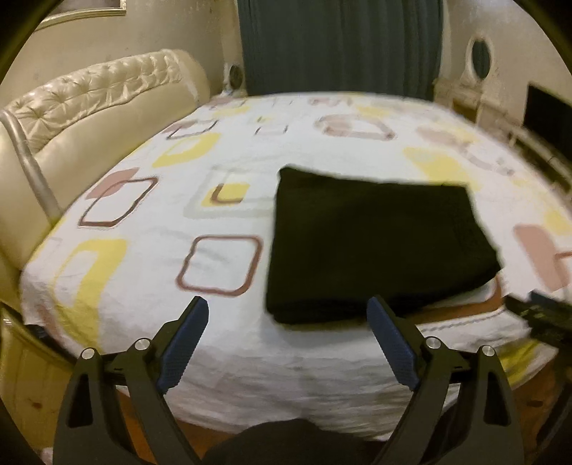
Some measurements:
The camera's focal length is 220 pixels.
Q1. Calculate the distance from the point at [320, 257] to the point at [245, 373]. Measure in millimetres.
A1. 122 mm

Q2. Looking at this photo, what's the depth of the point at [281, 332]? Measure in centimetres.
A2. 18.6 cm

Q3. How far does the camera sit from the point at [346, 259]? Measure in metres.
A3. 0.191 m

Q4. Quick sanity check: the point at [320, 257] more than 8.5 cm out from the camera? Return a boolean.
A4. true

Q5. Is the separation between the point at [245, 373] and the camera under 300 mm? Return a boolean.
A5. true

